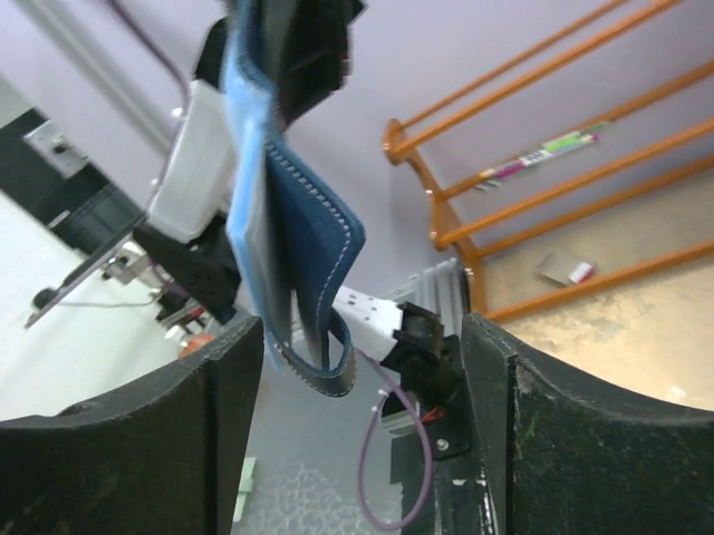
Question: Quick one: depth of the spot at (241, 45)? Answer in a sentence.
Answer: The z-distance from the camera to the spot at (241, 45) is 18.0cm.

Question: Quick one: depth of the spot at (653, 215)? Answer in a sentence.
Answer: The z-distance from the camera to the spot at (653, 215) is 63.1cm.

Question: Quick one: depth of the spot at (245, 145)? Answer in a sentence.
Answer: The z-distance from the camera to the spot at (245, 145) is 13.9cm.

